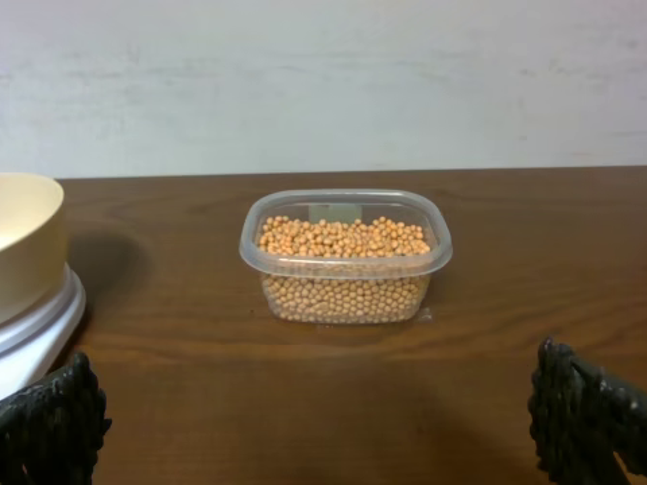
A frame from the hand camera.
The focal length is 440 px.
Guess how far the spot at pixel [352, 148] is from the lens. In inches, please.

23.8 inches.

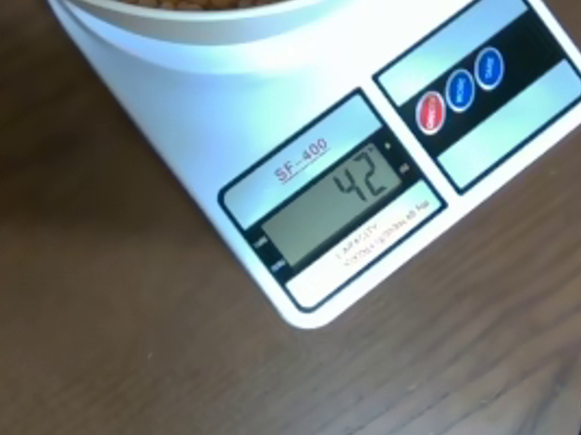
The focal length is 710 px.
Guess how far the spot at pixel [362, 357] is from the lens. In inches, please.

10.6 inches.

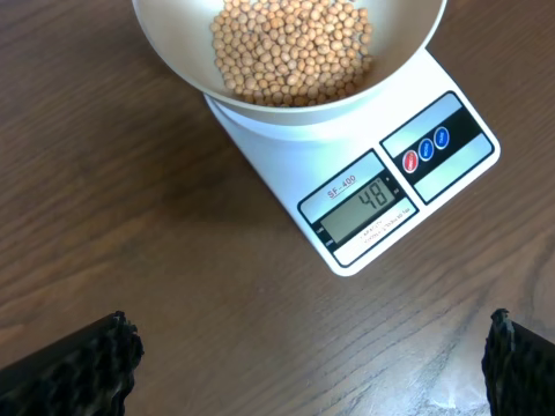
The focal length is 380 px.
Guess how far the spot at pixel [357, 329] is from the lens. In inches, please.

10.1 inches.

